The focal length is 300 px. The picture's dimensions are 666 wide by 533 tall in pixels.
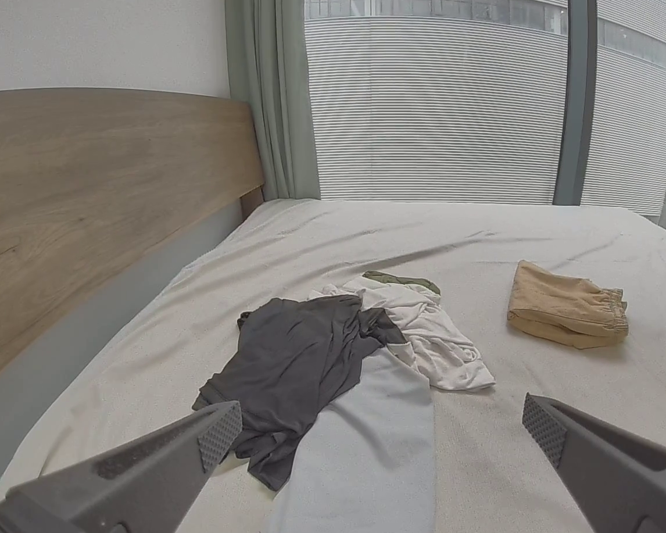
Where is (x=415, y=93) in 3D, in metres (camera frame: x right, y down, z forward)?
(0.373, -0.822, 1.265)

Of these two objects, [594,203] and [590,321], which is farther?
[594,203]

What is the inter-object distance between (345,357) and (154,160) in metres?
0.670

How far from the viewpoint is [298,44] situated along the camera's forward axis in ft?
3.588

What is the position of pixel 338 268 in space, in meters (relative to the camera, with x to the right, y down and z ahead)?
(0.013, 0.006, 0.744)

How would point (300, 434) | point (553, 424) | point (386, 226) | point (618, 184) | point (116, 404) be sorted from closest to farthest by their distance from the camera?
point (553, 424), point (300, 434), point (116, 404), point (386, 226), point (618, 184)

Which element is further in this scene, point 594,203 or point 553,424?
point 594,203

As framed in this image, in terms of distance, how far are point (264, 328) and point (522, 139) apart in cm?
152.3

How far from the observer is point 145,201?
0.666 metres

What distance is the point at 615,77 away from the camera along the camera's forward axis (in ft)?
3.107

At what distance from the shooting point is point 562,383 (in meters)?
0.370

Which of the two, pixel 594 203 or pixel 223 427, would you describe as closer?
pixel 223 427

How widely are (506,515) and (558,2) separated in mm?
1995

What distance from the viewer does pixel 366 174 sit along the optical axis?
57.08 inches

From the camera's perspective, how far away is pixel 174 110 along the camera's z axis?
75.5cm

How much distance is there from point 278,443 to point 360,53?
150.8 cm

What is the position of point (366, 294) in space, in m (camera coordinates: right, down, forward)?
(0.061, 0.052, 0.555)

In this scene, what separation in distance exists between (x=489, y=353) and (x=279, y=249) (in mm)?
627

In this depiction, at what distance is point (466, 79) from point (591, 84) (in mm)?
644

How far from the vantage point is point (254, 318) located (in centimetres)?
53.5

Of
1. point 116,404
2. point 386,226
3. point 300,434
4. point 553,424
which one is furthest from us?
point 386,226

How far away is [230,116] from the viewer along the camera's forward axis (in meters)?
1.081

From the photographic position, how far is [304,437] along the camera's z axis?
32.3cm
